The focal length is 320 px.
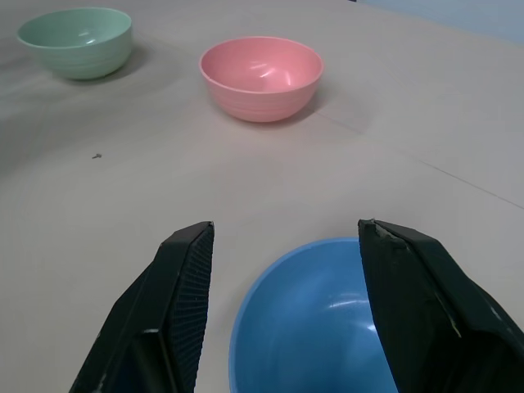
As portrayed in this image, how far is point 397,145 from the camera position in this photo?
34.7cm

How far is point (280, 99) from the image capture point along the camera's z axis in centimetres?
31.2

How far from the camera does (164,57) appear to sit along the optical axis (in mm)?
463

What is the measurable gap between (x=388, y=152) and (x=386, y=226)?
0.906ft

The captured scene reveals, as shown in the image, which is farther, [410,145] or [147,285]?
[410,145]

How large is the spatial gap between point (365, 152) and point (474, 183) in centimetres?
10.7

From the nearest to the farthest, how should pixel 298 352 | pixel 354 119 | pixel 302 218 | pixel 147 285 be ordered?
pixel 147 285 → pixel 298 352 → pixel 302 218 → pixel 354 119

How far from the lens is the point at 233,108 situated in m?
0.33

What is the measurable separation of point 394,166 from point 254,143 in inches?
5.69

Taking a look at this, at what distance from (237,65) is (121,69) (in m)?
0.17

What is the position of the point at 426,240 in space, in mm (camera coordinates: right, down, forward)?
(39, 10, 74)

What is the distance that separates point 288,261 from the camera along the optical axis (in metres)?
0.19

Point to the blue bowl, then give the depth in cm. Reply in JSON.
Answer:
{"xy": [311, 320], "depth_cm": 19.6}

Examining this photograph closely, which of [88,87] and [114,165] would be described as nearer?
[114,165]

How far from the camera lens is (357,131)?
0.36 metres

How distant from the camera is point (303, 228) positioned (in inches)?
10.59

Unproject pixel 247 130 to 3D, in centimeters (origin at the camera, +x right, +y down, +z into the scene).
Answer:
(-1.0, -7.1, 35.7)

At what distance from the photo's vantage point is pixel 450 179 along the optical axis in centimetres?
31.4
